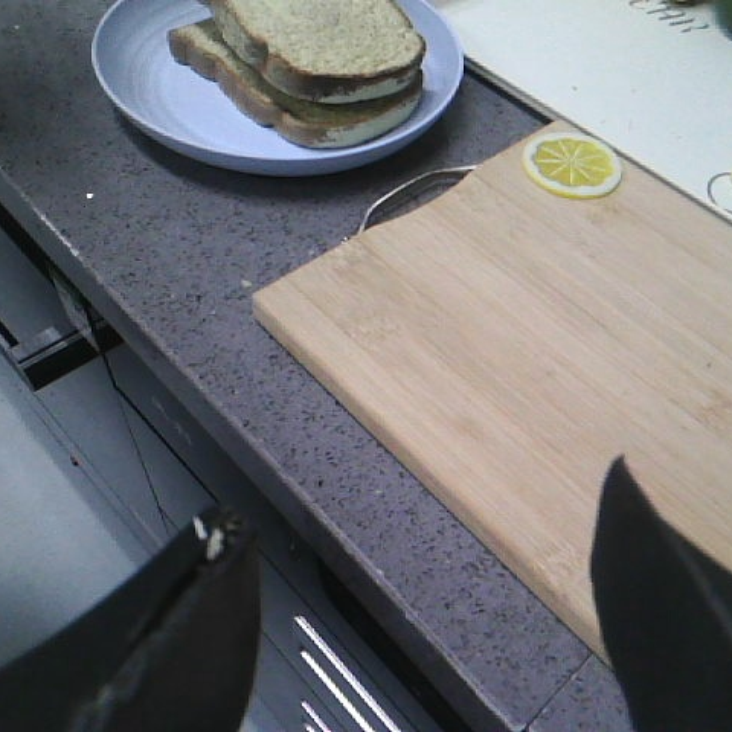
lateral move to align with the light-blue plate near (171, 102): 15.1 cm left.
lateral move to align with the bread near (330, 52): 4.8 cm left.
the bread near (330, 52) up/down offset (gripper frame): 7.8 cm up.
